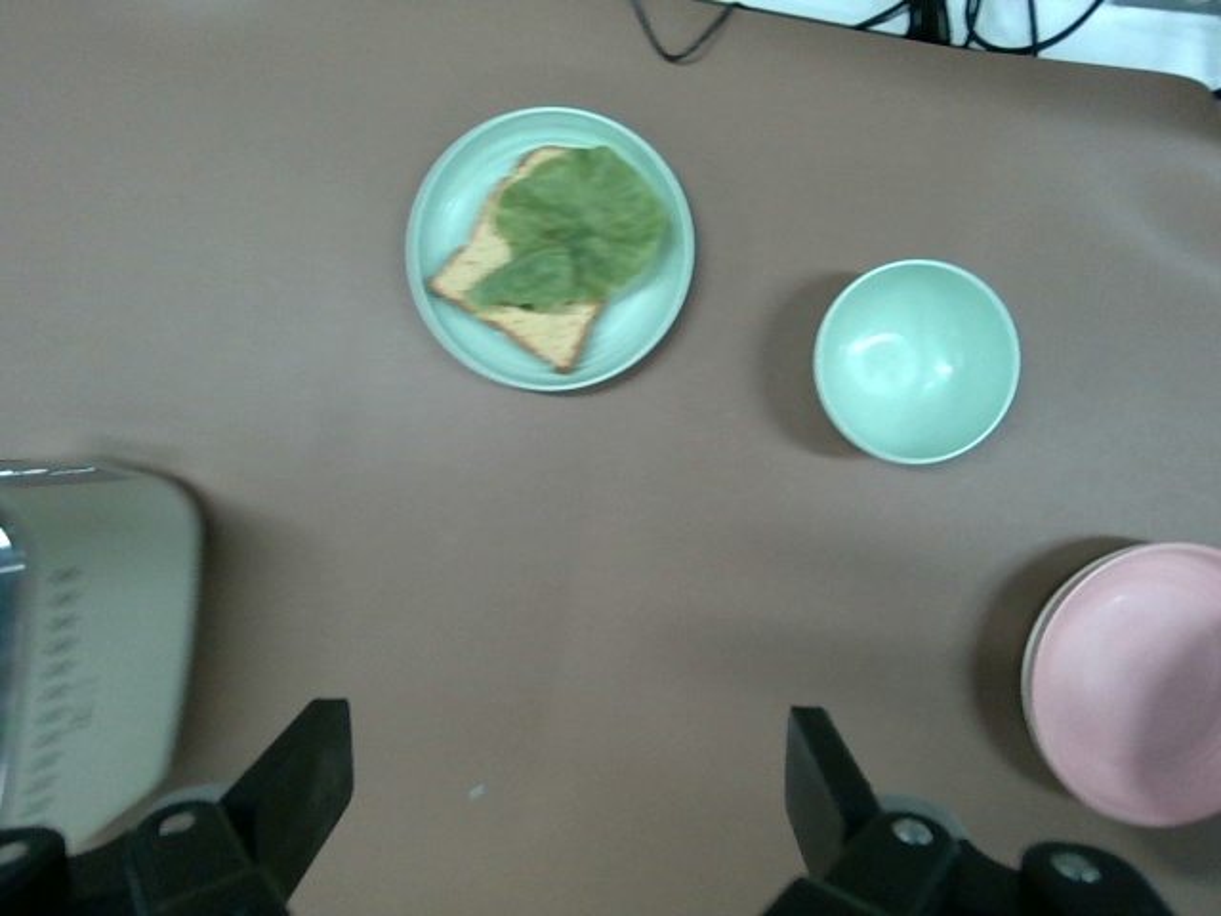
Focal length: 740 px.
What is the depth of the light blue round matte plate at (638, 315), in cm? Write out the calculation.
Physical size ≈ 20.4 cm
Edges: (405, 249), (693, 249)
Size in pixels = 693 - 405 = 288 px
Distance from the camera = focal length · physical size / size in pixels = 740 · 20.4 / 288 = 52.4 cm
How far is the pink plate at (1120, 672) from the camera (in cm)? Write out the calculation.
Physical size ≈ 18.6 cm
Edges: (1121, 550), (1121, 819)
Size in pixels = 819 - 550 = 269 px
Distance from the camera = focal length · physical size / size in pixels = 740 · 18.6 / 269 = 51.2 cm
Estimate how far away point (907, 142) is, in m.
0.535
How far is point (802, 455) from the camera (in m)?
0.541
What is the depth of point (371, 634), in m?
0.549
